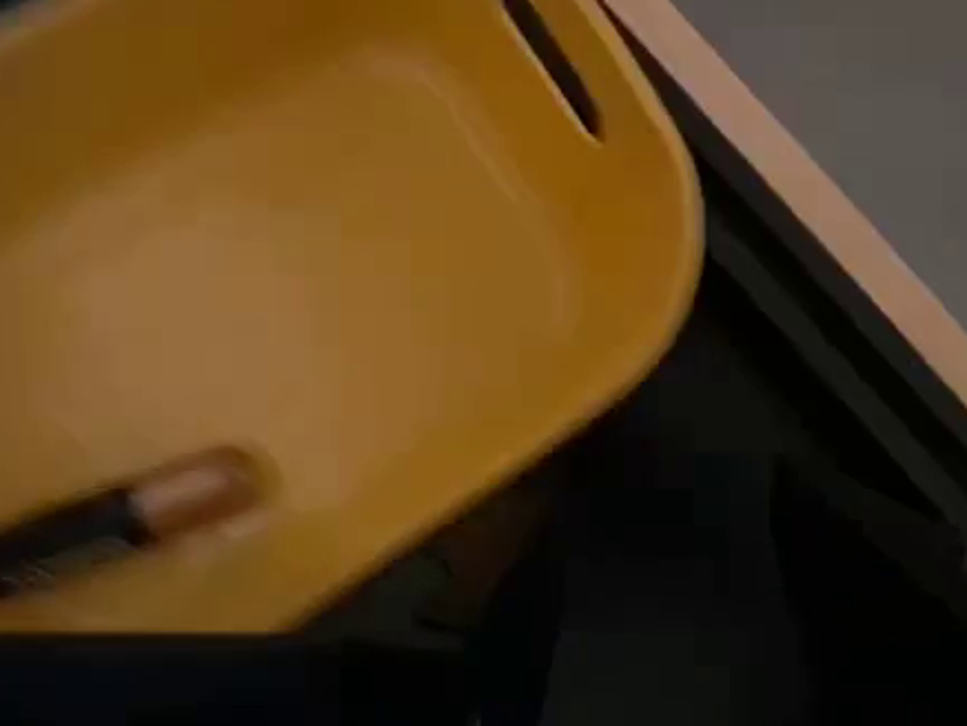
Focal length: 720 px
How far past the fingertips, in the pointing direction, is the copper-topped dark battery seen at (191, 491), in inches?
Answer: Around 1.0in to go.
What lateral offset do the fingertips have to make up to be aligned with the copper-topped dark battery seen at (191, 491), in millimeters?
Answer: Something like 88mm left.
